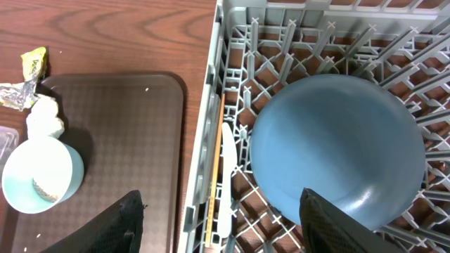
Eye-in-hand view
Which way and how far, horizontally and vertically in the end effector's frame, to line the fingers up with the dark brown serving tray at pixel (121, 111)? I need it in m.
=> 0.188 meters to the left, 0.078 meters down
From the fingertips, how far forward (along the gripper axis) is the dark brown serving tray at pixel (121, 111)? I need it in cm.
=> Approx. 31.6 centimeters
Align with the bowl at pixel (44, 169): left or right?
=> Left
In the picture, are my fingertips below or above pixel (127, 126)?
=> Below
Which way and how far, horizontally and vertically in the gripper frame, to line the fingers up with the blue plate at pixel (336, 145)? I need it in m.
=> 0.118 meters to the right, 0.046 meters down
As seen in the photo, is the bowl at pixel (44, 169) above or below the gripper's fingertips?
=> Above
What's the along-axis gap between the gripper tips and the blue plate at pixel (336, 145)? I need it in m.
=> Approx. 0.137 meters
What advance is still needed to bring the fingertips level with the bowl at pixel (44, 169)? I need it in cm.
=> Approx. 26.1 centimeters
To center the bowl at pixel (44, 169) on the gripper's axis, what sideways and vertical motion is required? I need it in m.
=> 0.320 meters to the left, 0.168 meters down
